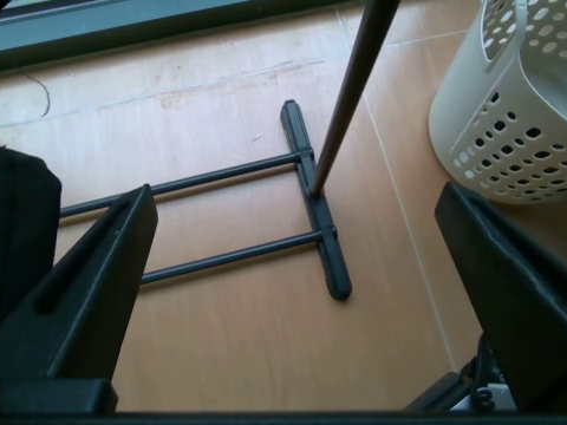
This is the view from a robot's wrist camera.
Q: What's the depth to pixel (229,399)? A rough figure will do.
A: 26 in.
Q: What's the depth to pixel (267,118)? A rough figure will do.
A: 32 in.
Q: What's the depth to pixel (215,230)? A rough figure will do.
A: 29 in.
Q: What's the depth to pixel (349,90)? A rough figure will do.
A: 15 in.
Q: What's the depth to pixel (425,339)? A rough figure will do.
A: 28 in.
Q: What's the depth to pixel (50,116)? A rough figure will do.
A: 31 in.
